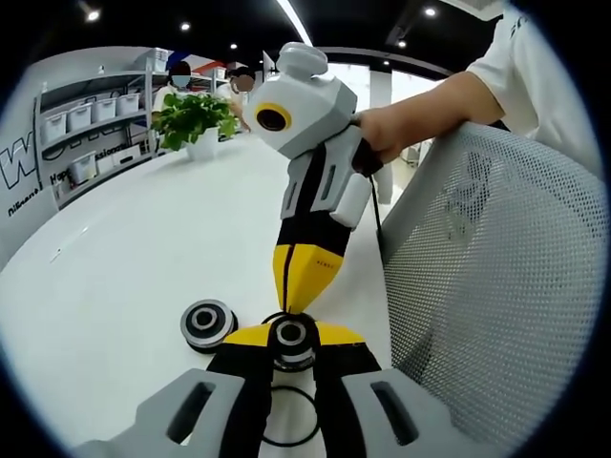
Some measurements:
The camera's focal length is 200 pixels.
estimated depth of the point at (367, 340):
13.3 cm.
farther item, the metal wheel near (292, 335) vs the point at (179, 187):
The point at (179, 187).
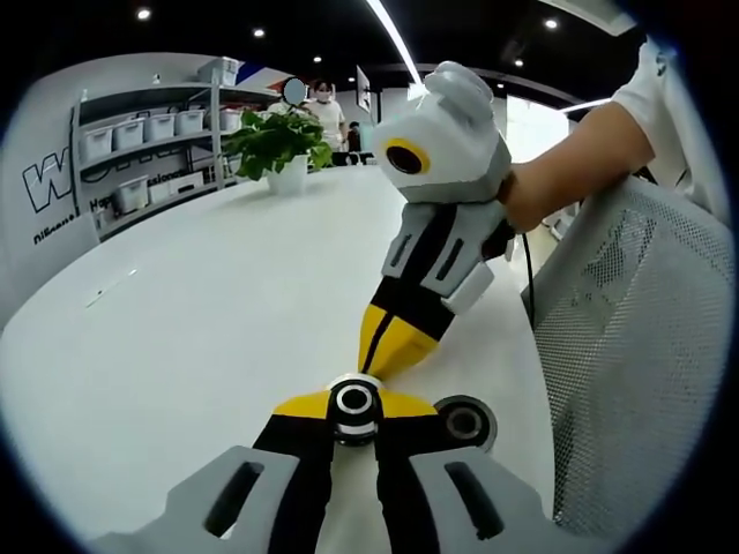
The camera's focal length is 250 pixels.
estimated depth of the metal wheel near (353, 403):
12.4 cm.
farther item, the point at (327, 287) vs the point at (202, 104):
The point at (202, 104).
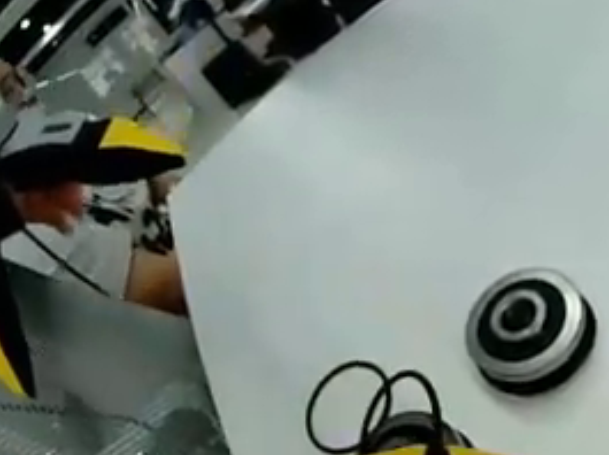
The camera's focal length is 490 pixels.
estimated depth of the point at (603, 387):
12.6 cm.
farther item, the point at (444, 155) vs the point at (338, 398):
The point at (444, 155).
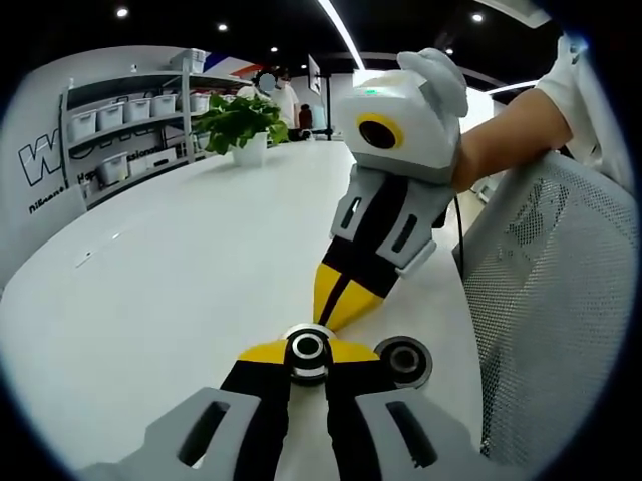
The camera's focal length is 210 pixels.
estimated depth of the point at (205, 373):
11.5 cm.
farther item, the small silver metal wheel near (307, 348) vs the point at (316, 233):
The point at (316, 233).
